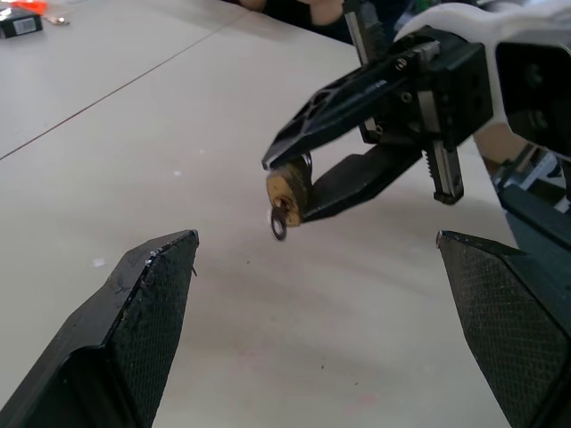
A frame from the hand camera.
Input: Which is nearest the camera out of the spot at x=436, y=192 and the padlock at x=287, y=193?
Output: The padlock at x=287, y=193
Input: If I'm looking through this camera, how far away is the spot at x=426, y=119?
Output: 148 mm
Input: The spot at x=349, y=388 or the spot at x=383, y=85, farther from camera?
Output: The spot at x=349, y=388
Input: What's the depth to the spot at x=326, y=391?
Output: 166 mm
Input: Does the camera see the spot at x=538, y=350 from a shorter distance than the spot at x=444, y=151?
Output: Yes
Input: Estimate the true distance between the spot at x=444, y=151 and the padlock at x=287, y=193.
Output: 73 mm
